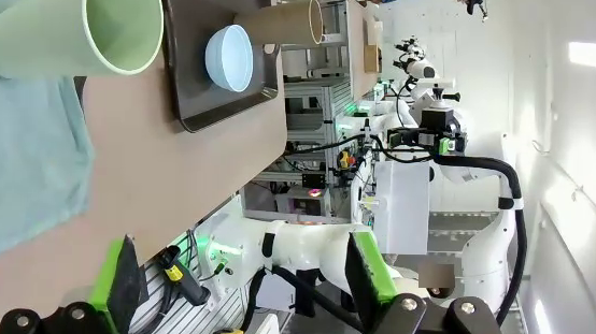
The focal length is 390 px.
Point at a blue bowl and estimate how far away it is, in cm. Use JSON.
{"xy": [230, 57], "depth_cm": 62.6}
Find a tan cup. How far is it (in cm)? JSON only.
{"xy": [279, 23], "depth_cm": 68.9}
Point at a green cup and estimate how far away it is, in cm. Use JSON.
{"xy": [75, 17], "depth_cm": 22.0}
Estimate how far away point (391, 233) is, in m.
2.302
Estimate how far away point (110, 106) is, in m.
0.454
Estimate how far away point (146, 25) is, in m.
0.298
